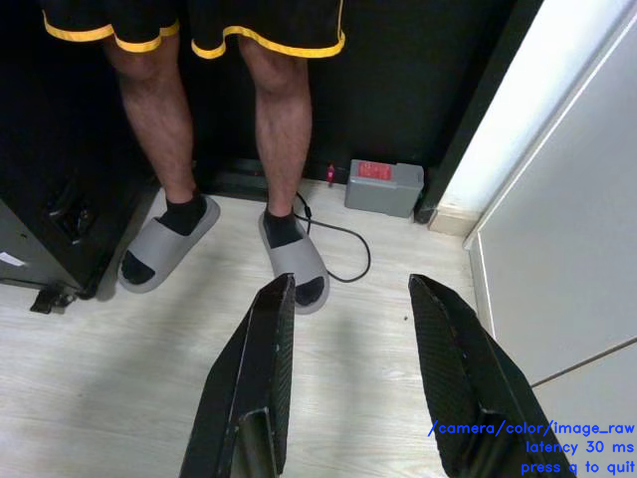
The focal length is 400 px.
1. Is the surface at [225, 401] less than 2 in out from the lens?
No
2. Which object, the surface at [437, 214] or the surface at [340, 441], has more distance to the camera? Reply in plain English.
That's the surface at [437, 214].
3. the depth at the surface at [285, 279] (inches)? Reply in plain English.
Its depth is about 4.1 in.
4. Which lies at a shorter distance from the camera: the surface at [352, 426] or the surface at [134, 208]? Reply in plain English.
Looks like the surface at [352, 426].
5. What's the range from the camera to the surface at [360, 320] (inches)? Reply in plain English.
I'd say 34.0 in.
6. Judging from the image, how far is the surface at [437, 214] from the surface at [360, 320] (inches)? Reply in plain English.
Looks like 12.6 in.
